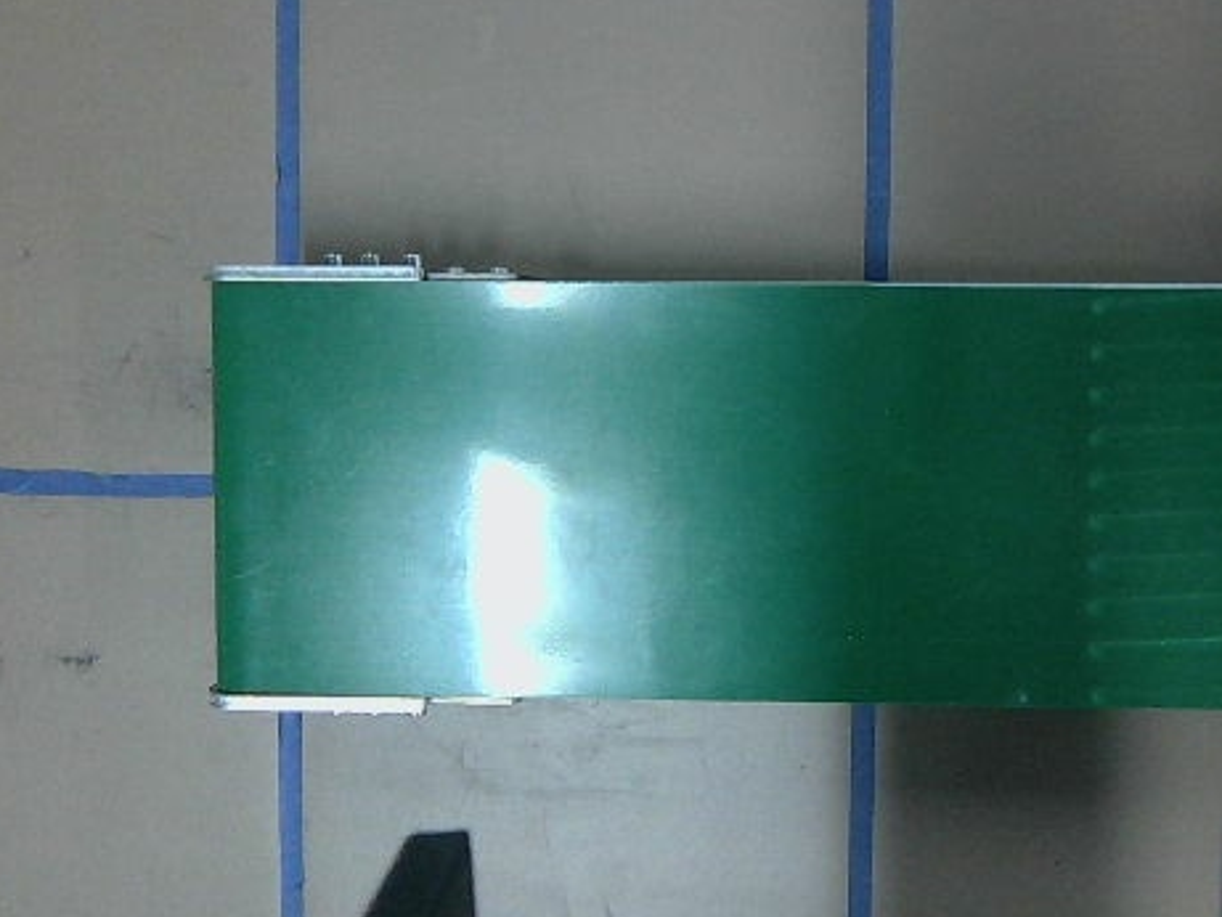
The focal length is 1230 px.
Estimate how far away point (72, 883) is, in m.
0.526
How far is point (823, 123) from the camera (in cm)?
49.7
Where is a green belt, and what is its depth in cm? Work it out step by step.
Position in the image: (939, 494)
Edges: (897, 701), (900, 287)
Apparent size = √((900 − 897)² + (701 − 287)²) = 414 px
True size ≈ 14.6 cm
Distance = focal length × true size / apparent size = 1230 × 14.6 / 414 = 43.4 cm
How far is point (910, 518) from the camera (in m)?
0.433
